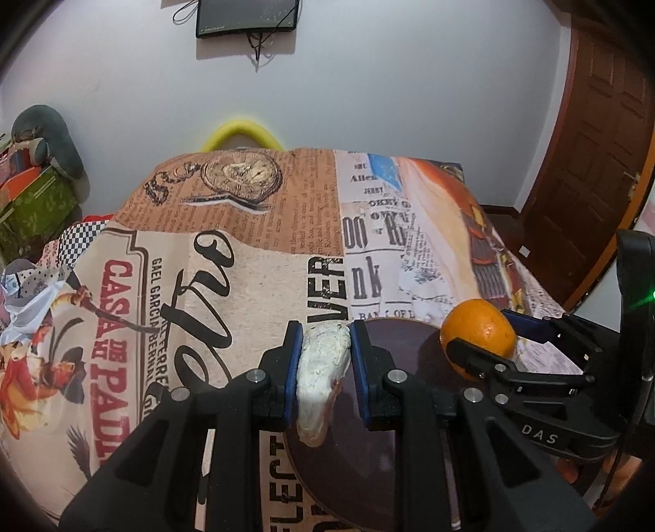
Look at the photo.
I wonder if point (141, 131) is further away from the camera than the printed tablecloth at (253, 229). Yes
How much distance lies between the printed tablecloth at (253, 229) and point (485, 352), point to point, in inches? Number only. 10.8
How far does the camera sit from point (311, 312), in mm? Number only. 245
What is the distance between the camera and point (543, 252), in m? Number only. 1.416
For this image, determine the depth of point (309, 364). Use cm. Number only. 9.3
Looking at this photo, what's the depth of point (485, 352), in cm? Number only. 12.4
